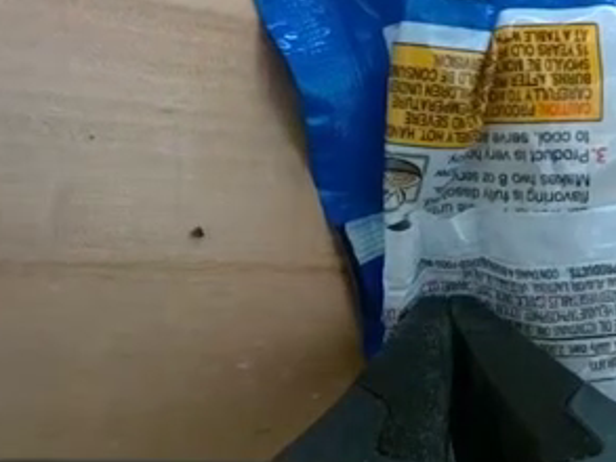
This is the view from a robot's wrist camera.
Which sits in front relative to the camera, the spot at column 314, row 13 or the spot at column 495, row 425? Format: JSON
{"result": "spot at column 495, row 425"}
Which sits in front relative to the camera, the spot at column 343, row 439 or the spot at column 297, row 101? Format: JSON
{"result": "spot at column 343, row 439"}
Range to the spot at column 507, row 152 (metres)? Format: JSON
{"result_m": 0.099}
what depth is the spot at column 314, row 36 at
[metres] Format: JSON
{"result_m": 0.106}
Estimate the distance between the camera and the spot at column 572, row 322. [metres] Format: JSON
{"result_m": 0.099}
